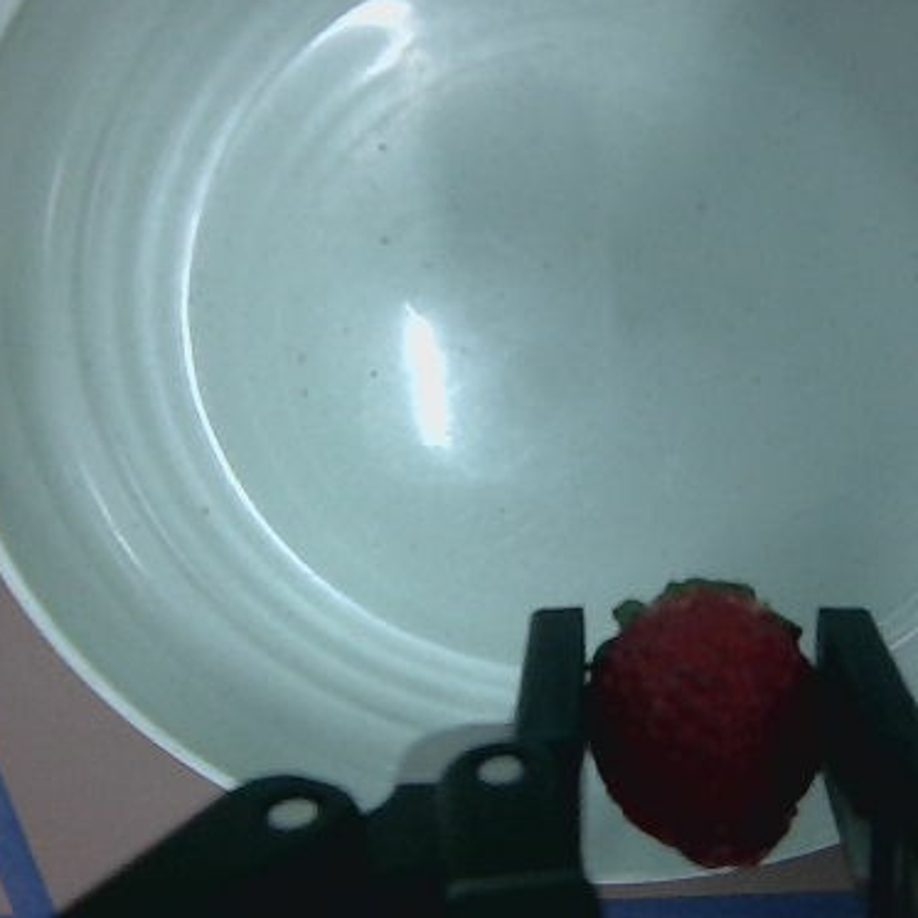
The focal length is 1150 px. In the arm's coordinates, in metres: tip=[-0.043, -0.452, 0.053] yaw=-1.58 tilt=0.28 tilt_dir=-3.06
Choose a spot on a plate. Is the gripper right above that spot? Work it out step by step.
Plate: at (468, 222)
Spot straight below the gripper: (706, 681)
Gap right in the picture ≈ -0.033 m
Gap up in the picture ≈ 0.052 m
Picture right, in the arm's axes = (cos(yaw), sin(yaw)) = (cos(-1.58), sin(-1.58)) = (-0.009, -1.000)
Picture up, in the arm's axes = (-sin(yaw), cos(yaw)) = (1.000, -0.009)
Move = gap right × picture right + gap up × picture up = -0.033 × (-0.009, -1.000) + 0.052 × (1.000, -0.009) = (0.052, 0.033) m
New position = tip + move = (-0.043, -0.452) + (0.052, 0.033) = (0.009, -0.419) m
Distance to move = √(0.052² + 0.033²) = 0.062 m
Lined up (within 0.02 m)? 0.062 ≥ 0.02, so no
